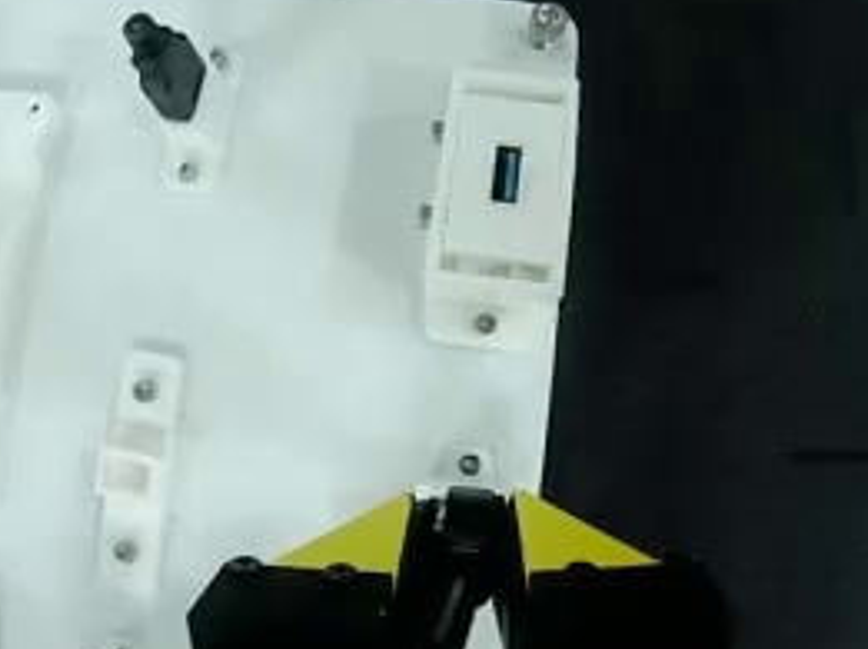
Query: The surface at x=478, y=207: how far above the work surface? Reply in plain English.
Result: It's 28 mm up.
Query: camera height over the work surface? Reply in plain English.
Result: The camera is at 168 mm.
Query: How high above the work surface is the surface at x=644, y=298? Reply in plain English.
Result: It's 0 mm up.
